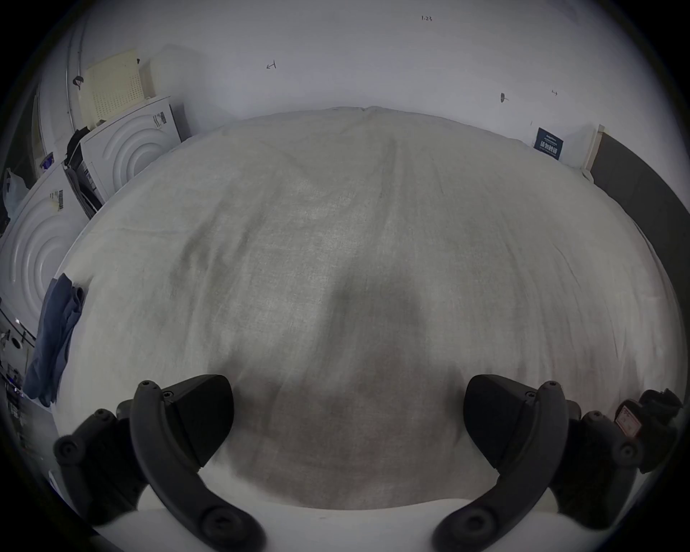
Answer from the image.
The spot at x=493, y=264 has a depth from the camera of 11.8 centimeters.
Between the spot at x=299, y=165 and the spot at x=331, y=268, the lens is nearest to the spot at x=331, y=268.
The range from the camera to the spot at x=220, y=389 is 6.6 centimeters.
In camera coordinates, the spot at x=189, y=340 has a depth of 9.1 centimeters.
